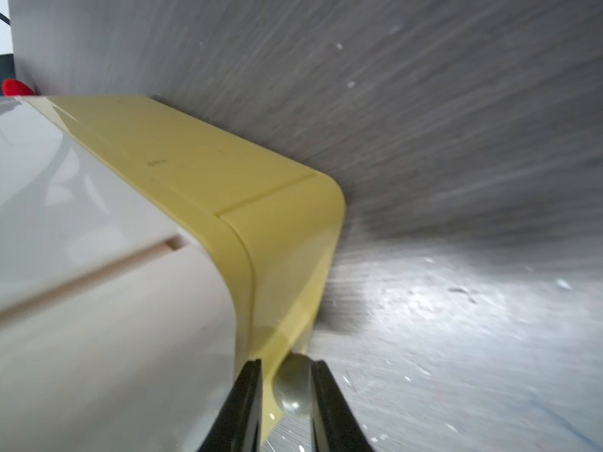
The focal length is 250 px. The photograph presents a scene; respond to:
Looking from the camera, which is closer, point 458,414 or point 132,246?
point 132,246

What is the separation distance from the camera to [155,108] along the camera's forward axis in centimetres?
17.1

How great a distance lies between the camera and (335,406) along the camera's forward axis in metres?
0.07

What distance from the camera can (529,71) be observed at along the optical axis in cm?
7.4

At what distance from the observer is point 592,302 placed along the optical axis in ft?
0.27

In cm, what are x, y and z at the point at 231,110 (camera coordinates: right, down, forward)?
(-4.2, -6.4, 14.8)

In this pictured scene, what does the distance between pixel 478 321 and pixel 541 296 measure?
0.91 inches

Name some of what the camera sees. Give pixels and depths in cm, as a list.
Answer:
- round grey-green knob [293,387]: 12.4 cm
- yellow bottom drawer [282,242]: 9.0 cm

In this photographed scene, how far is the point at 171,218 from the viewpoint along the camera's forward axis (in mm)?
76

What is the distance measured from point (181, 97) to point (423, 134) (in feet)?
0.53

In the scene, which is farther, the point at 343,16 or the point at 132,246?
the point at 343,16

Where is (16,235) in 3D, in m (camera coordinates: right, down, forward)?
(-0.075, 0.002, 0.063)

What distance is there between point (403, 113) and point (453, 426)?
5.62 inches

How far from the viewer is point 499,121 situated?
8.1cm

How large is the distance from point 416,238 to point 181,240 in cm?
9.1

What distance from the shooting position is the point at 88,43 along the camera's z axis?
0.768 ft

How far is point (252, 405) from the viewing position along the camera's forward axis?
7.7cm

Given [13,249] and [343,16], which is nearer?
[13,249]
